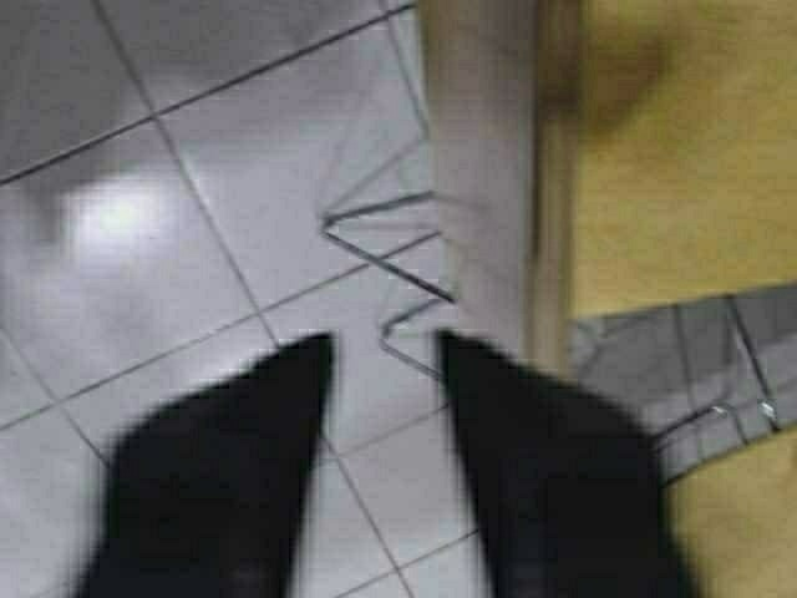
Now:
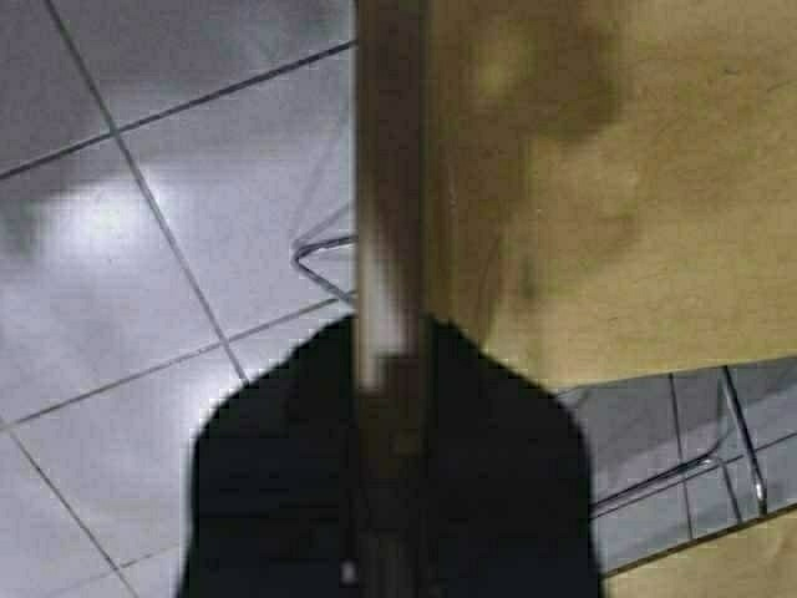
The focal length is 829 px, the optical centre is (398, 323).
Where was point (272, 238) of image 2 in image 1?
[301, 211]
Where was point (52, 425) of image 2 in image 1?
[101, 399]
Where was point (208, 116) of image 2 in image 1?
[240, 97]
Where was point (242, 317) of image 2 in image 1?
[274, 287]
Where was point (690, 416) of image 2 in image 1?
[699, 366]
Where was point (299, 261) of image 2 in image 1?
[328, 230]
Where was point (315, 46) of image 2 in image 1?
[335, 26]
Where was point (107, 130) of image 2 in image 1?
[147, 114]
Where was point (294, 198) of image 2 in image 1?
[321, 172]
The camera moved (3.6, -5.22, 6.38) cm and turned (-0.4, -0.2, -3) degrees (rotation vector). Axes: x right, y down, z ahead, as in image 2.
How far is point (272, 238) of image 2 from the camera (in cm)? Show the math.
Same point in image 1: (301, 211)
Lens distortion: small
Corrected for the turn = (301, 211) rotated by (0.4, 0.2, 3) degrees = (310, 200)
Parallax in x = 310 - 272 = 38 px
Pixels from centre = 310 - 398 = -88 px
Depth = (focal length × move right - pixels from centre × move ahead) / parallax = (829 × 3.6 - (-88) × 6.38) / 38 = (2984.4 - (-561.44)) / 38 = 3545.84 / 38 = 93.3 cm
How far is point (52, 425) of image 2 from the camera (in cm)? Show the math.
Same point in image 1: (101, 399)
Lens distortion: small
Corrected for the turn = (101, 399) rotated by (0.4, 0.2, 3) degrees = (101, 378)
Parallax in x = 101 - 52 = 49 px
Pixels from centre = 101 - 398 = -297 px
Depth = (focal length × move right - pixels from centre × move ahead) / parallax = (829 × 3.6 - (-297) × 6.38) / 49 = (2984.4 - (-1894.86)) / 49 = 4879.26 / 49 = 99.6 cm
